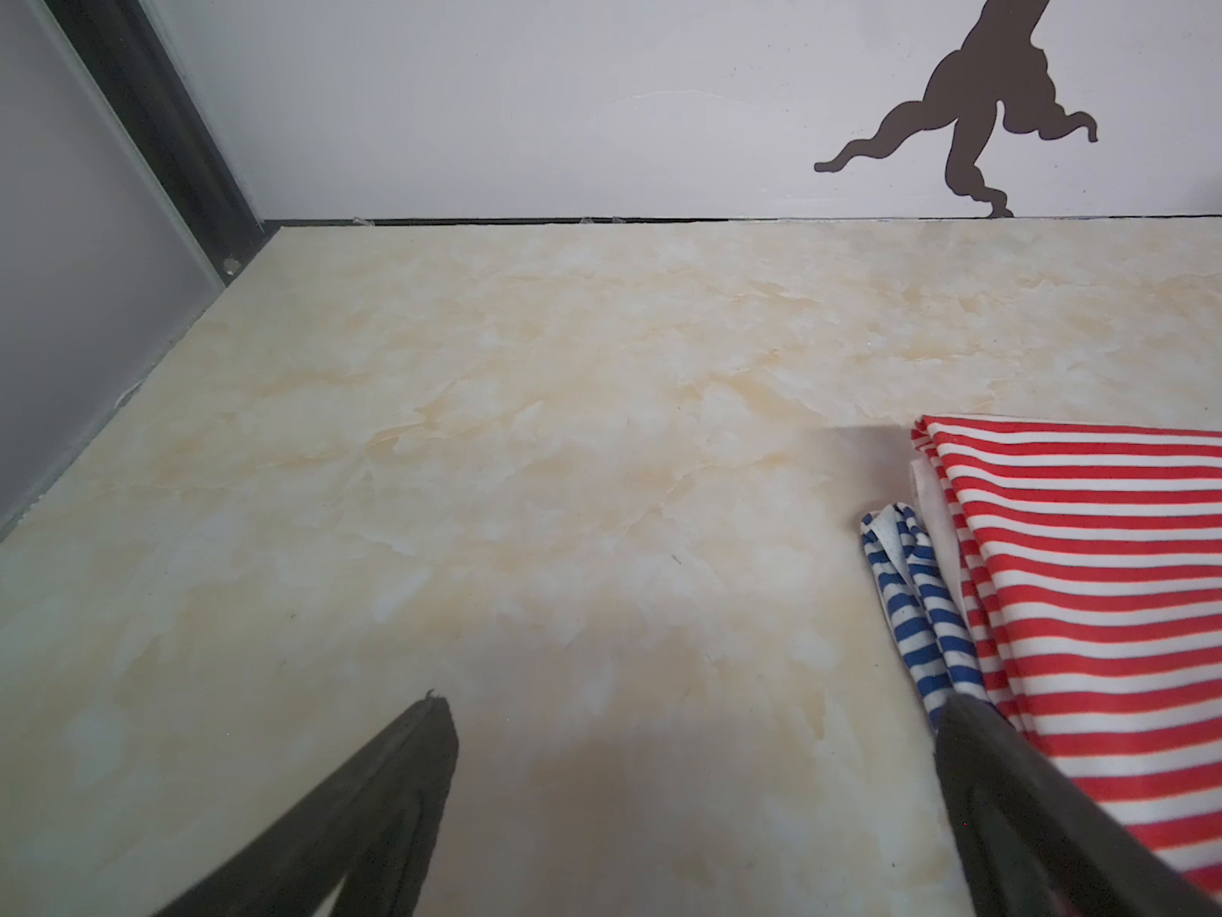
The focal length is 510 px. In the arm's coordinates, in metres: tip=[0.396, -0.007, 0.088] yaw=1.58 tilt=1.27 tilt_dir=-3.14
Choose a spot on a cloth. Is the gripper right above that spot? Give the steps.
Cloth: at (1188, 575)
Where the gripper would land: (674, 838)
Error right in the picture: about 0.178 m
Error up in the picture: about 0.064 m
Picture right, in the arm's axes = (cos(yaw), sin(yaw)) = (cos(1.58), sin(1.58)) = (-0.009, 1.000)
Picture up, in the arm's axes = (-sin(yaw), cos(yaw)) = (-1.000, -0.009)
Move = error right * picture right + error up * picture up = 0.178 * (-0.009, 1.000) + 0.064 * (-1.000, -0.009) = (-0.066, 0.177) m
New position = tip + move = (0.396, -0.007) + (-0.066, 0.177) = (0.330, 0.170) m
Length of the move = sqrt((-0.066)^2 + 0.177^2) = 0.189 m
Lined up (within 0.02 m)? 0.189 >= 0.02, so no
